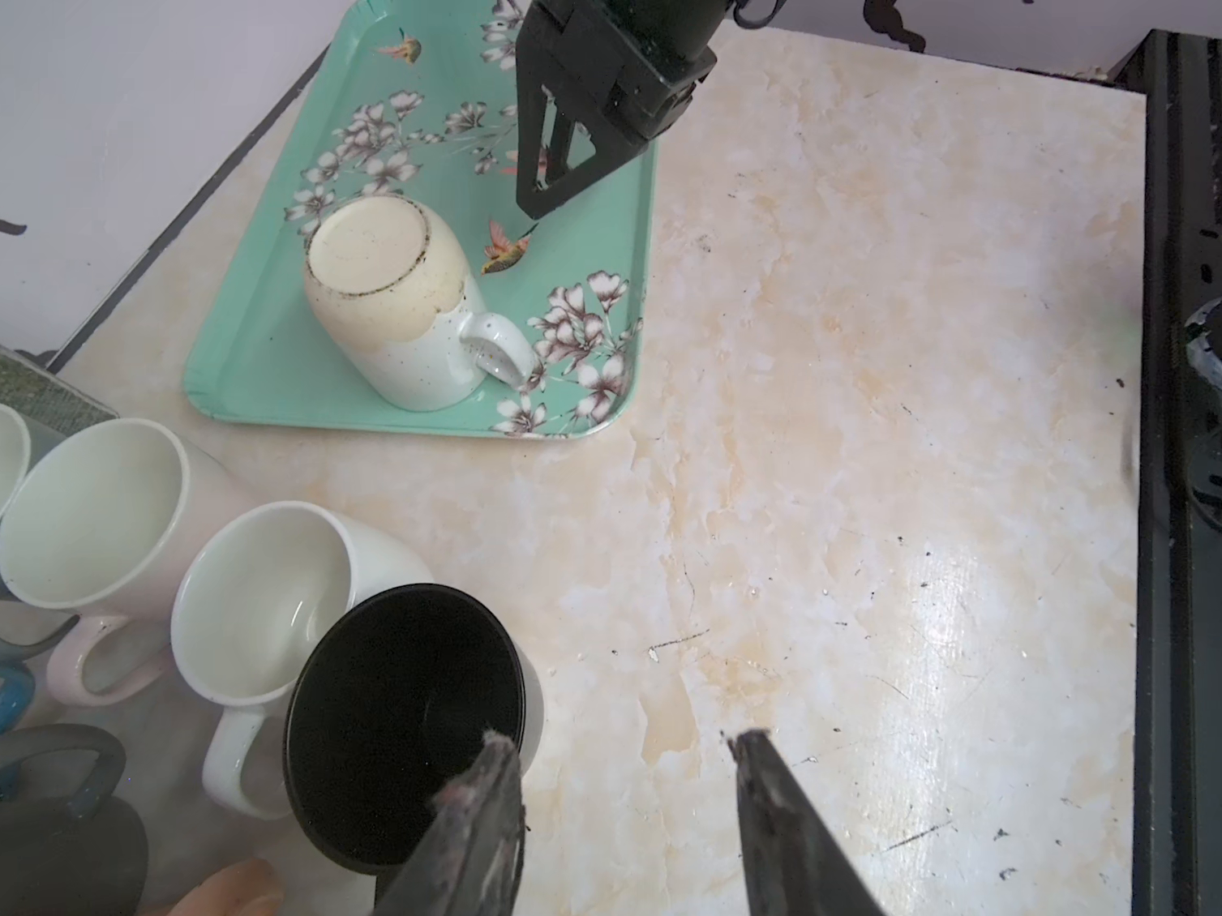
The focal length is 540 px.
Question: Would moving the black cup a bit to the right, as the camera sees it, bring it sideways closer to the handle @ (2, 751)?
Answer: no

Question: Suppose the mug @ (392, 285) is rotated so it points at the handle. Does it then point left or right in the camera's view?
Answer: left

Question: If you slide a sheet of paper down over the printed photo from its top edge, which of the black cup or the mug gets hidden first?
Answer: the mug

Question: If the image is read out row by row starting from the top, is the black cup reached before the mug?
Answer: no

